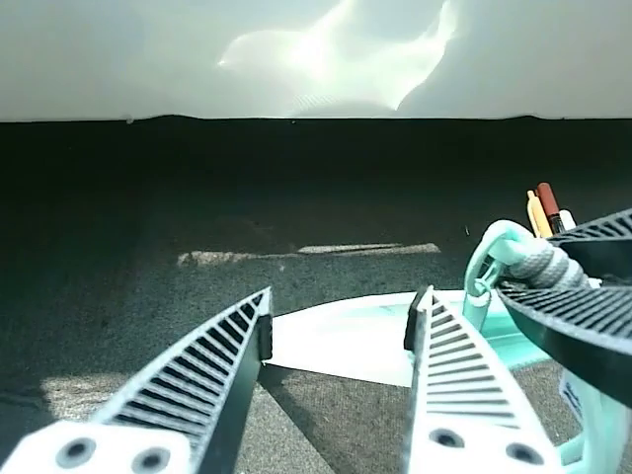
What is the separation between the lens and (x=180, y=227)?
44.8 centimetres

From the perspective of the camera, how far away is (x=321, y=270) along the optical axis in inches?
16.16

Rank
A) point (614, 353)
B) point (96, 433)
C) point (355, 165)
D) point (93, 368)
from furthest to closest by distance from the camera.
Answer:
point (355, 165) > point (93, 368) > point (614, 353) > point (96, 433)

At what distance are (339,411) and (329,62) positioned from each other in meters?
0.331

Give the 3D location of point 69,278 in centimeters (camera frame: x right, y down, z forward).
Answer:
(-23.0, 3.7, 41.6)

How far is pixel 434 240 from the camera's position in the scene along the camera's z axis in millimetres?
425

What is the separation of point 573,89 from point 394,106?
0.653 ft

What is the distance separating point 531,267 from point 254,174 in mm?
370

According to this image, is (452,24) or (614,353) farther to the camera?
(452,24)

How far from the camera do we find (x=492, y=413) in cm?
8.4

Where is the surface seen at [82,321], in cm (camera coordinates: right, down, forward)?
(-20.3, 7.1, 38.9)

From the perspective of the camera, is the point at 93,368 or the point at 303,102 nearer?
the point at 93,368

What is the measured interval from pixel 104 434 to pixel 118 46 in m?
0.432

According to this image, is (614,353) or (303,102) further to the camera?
(303,102)

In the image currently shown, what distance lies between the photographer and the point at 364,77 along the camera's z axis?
473 millimetres

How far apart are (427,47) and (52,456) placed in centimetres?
46.8

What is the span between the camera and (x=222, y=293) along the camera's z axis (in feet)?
1.310

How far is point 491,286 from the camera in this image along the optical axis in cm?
17.4

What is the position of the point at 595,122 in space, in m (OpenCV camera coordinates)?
(0.322, -0.134, 0.516)

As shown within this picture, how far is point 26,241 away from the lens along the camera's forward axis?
1.468ft

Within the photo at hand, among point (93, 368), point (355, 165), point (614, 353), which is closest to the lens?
point (614, 353)

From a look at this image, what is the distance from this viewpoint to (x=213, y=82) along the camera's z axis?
1.513ft

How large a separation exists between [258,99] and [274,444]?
0.341 meters
